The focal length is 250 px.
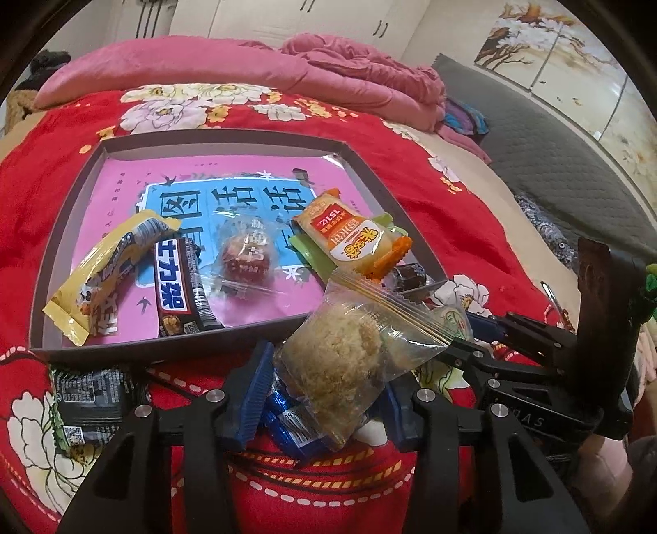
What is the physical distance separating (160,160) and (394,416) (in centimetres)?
28.9

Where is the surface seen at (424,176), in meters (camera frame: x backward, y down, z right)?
(-0.376, -0.177, 0.169)

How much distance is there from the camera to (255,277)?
148 mm

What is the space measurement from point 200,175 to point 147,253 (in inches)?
4.14

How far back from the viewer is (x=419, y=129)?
0.854m

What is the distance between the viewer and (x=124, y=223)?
12.1cm

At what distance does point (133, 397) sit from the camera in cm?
9.1

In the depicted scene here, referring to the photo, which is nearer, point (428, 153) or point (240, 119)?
point (240, 119)

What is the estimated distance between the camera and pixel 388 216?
0.208 meters

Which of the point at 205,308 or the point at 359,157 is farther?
the point at 359,157

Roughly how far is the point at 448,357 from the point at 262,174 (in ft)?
0.774

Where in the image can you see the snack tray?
[61, 230]

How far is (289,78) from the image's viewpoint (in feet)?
1.560

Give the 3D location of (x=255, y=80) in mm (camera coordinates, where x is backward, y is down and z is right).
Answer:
(-435, -467, -158)

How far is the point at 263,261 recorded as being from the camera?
0.481ft

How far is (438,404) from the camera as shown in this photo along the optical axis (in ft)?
0.223

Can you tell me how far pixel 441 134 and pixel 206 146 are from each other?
4.089 ft

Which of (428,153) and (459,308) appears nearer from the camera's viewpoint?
(459,308)
